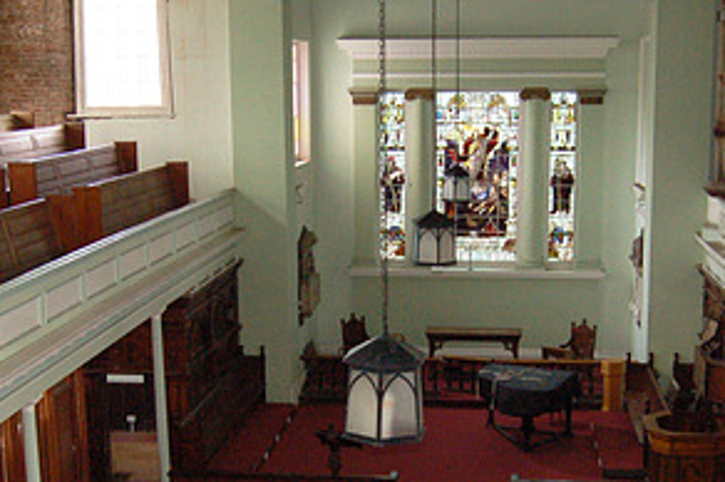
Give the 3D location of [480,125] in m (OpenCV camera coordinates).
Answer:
(1.99, -1.93, 18.72)

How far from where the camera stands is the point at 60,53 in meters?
17.1

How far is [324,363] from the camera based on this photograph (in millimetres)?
17435

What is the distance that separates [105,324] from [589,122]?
32.8 feet

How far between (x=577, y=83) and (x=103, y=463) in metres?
9.44

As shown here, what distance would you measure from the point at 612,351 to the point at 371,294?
420cm

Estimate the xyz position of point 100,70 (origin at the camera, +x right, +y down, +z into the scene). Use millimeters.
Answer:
(-3955, -2562, 17221)

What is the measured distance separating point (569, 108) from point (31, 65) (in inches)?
335

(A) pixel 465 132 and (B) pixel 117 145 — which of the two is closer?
(B) pixel 117 145

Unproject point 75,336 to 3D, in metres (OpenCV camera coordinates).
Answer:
(-2.57, 0.87, 10.10)

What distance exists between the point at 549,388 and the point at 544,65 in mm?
5950

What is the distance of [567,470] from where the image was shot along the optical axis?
46.1 feet

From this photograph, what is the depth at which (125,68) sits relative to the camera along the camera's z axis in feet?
56.2

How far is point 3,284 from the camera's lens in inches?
364

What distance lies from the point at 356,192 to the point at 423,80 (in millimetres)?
2168

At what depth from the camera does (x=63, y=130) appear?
1645cm

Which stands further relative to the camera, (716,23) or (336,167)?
(336,167)

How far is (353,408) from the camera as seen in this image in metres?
7.80

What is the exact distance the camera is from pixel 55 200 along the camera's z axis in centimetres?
1176

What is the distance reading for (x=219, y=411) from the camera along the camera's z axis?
1513cm
